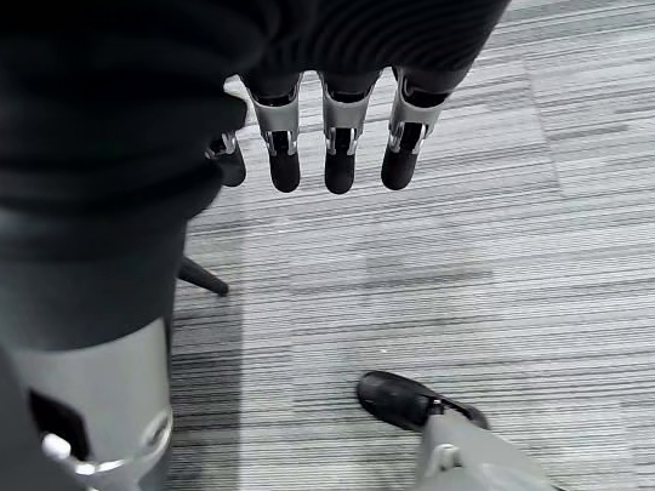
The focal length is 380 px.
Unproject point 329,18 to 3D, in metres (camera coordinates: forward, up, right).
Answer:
(0.074, 0.042, 0.000)

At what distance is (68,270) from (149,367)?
2.9cm

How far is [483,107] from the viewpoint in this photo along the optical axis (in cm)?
70.6

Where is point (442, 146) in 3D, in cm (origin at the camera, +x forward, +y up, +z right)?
(69.2, 17.3, 20.0)

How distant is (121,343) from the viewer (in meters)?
0.07

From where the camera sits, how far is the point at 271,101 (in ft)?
0.45

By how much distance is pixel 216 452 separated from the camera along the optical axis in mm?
574

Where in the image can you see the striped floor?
(522, 272)

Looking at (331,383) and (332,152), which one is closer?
(332,152)

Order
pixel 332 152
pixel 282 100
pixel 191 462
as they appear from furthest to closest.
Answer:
pixel 191 462
pixel 332 152
pixel 282 100

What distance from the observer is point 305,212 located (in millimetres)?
685

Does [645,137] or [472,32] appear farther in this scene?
[645,137]

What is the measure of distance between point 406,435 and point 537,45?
0.71 m

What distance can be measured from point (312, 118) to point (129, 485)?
2.399 feet

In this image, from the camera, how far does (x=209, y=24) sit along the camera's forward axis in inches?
2.19

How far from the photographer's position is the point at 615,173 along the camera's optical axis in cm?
63.5

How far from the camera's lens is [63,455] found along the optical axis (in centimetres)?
6.8

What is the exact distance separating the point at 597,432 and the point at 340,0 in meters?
0.65
